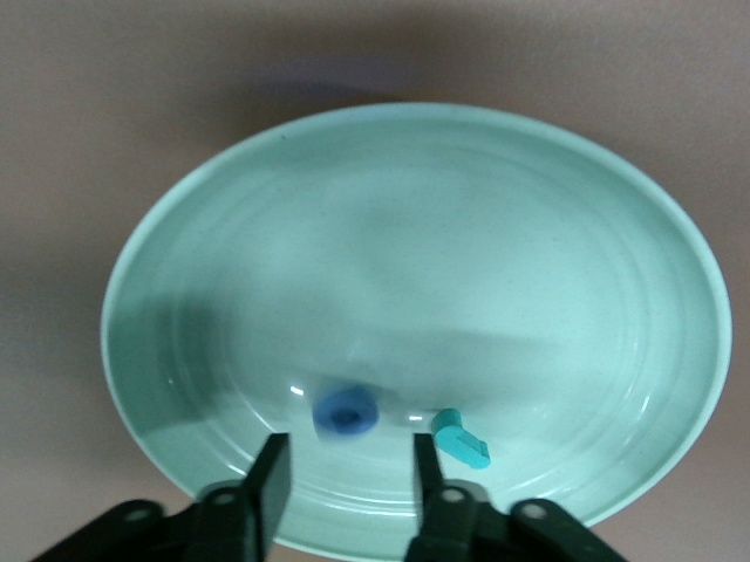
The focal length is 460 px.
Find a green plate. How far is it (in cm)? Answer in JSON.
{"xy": [411, 317], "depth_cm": 15.7}
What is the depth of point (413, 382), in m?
0.17
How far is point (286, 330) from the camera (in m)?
0.16
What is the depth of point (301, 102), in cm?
12.5
